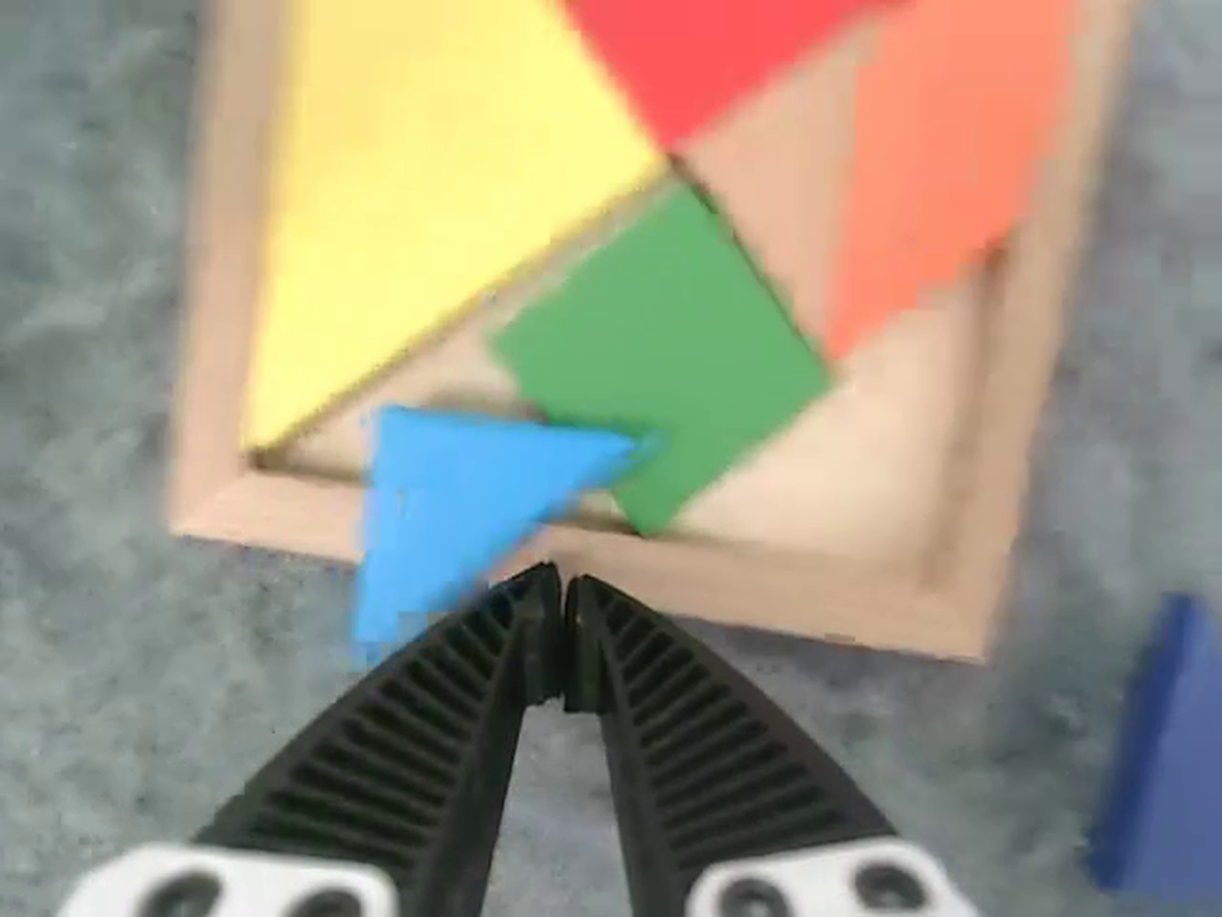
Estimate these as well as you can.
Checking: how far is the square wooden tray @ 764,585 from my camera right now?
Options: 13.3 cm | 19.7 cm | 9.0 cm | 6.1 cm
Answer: 13.3 cm
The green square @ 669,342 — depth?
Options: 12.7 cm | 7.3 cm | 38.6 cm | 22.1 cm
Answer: 12.7 cm
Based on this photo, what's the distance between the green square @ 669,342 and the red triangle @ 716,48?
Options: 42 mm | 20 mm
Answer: 42 mm
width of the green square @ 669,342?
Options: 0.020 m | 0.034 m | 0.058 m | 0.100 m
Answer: 0.034 m
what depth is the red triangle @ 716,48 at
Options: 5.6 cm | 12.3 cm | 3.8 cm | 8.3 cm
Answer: 12.3 cm
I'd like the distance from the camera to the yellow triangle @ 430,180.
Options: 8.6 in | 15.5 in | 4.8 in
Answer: 4.8 in
